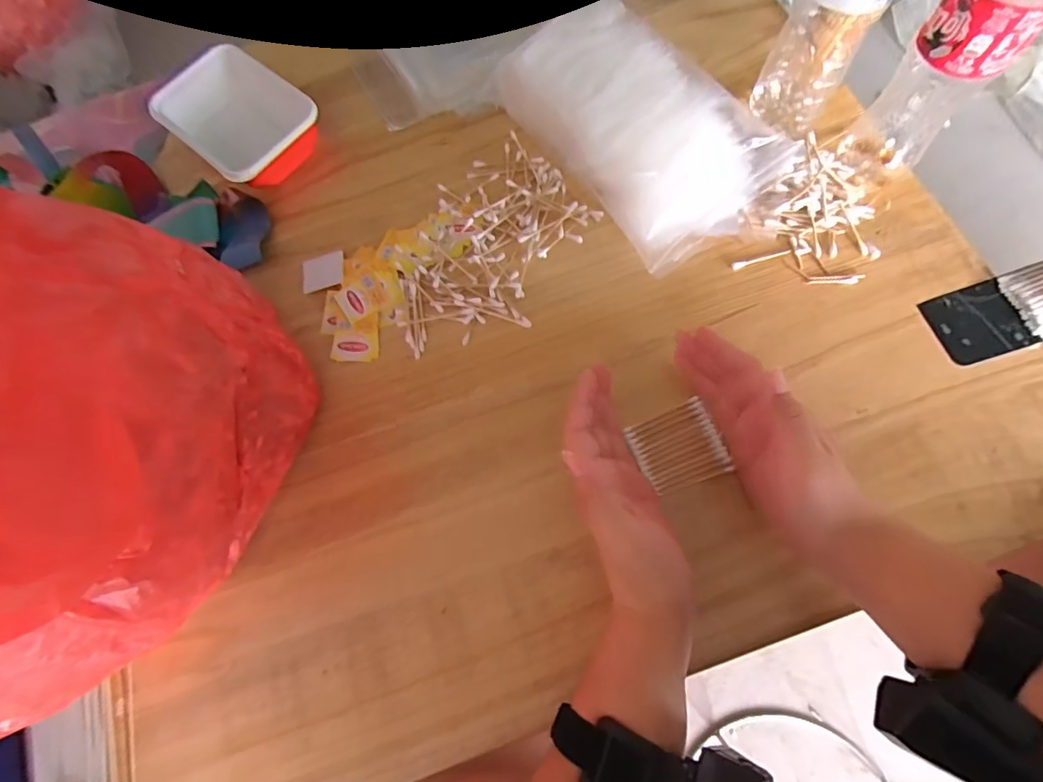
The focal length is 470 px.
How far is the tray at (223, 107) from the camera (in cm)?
49.6
